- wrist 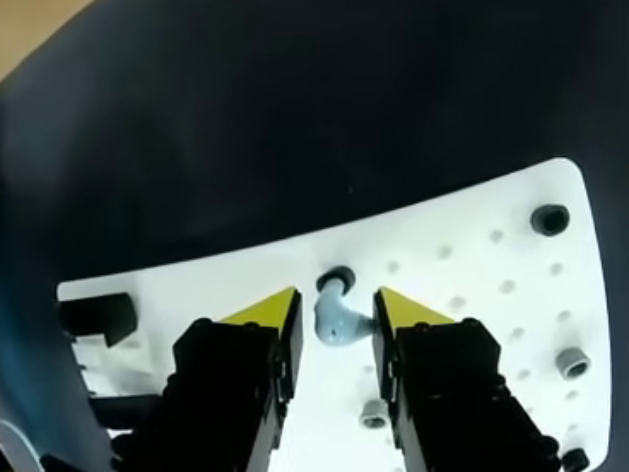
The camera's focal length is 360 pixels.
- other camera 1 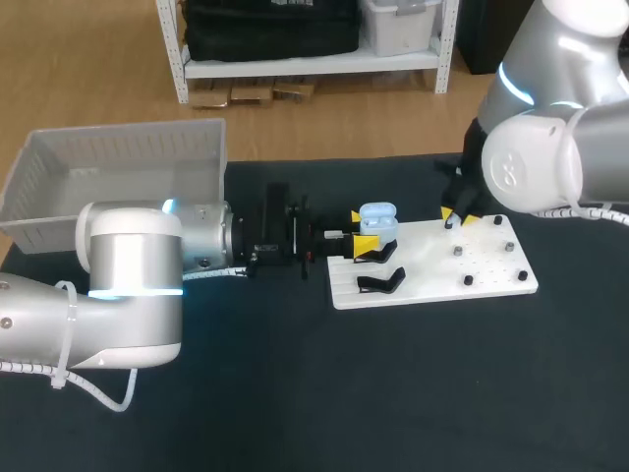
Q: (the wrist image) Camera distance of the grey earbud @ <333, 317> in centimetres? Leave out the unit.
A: 10.2
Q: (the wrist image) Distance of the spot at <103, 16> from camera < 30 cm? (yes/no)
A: yes
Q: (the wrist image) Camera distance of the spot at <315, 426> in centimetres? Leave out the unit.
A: 15.3
